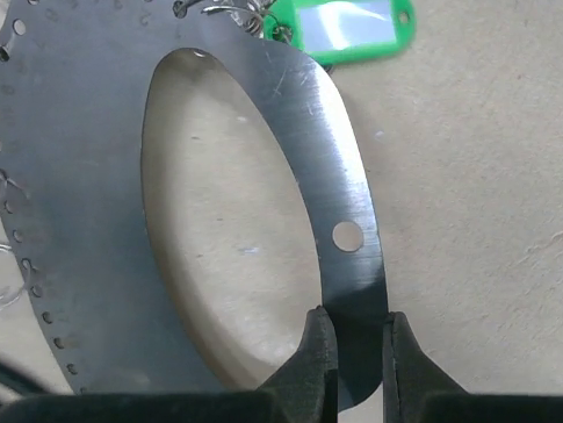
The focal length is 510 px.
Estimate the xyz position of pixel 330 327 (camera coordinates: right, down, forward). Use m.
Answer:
(0.012, 0.029, 0.125)

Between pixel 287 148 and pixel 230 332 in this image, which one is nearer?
pixel 287 148

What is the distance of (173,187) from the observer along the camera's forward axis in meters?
0.174

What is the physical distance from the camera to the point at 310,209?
0.463 ft

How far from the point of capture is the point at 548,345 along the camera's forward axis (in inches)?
6.94

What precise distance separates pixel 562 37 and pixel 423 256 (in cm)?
8.9

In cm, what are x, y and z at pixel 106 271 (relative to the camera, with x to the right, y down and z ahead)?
(-5.5, 1.9, 17.1)

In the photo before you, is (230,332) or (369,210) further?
(230,332)

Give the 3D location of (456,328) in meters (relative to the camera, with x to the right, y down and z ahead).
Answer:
(0.064, 0.043, 0.177)

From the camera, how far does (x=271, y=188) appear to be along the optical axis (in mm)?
173

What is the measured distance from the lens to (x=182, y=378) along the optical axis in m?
0.175

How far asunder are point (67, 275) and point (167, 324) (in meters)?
0.035

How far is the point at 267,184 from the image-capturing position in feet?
0.566

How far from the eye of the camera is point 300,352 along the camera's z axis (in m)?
0.104

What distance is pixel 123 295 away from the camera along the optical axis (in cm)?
17.2

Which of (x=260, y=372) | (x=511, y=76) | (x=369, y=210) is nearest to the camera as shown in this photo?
(x=369, y=210)

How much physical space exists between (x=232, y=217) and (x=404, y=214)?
0.059 meters

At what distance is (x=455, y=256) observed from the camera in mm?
173

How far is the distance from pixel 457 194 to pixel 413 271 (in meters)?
0.031

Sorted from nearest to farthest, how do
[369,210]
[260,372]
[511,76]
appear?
[369,210]
[511,76]
[260,372]

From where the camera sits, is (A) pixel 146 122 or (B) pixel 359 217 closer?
(B) pixel 359 217

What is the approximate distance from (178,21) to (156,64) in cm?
1.4

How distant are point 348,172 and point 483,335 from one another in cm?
8.9
